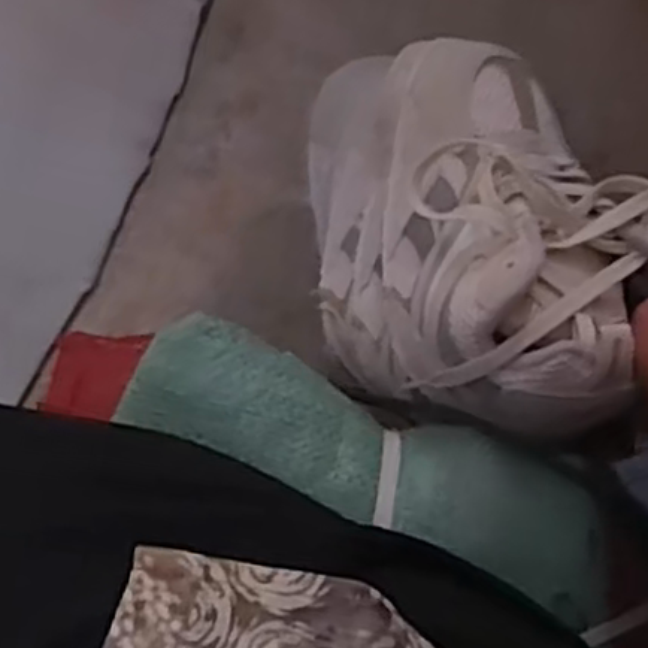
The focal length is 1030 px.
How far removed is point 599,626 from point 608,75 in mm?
485

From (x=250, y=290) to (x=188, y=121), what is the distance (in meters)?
0.130

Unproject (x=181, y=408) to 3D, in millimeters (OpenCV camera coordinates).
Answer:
(-61, 37, 452)

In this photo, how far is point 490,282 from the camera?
439 millimetres

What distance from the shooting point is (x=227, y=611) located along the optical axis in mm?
306

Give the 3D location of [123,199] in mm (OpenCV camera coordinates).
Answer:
(-142, -89, 755)

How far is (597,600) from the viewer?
1.552 feet

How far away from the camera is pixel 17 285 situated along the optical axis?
747 millimetres

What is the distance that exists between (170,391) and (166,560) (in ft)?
0.489

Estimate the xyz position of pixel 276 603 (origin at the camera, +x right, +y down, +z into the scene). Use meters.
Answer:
(-0.014, 0.084, 0.308)

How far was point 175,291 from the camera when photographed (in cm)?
75.5

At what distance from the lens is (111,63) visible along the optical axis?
75.4cm

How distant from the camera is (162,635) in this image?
297mm

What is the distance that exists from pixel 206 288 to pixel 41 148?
15.1 centimetres

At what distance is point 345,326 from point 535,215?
0.419 ft

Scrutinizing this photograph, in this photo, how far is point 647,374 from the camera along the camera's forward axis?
450 millimetres

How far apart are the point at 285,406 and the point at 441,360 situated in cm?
7.2

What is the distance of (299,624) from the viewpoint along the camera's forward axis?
304 mm
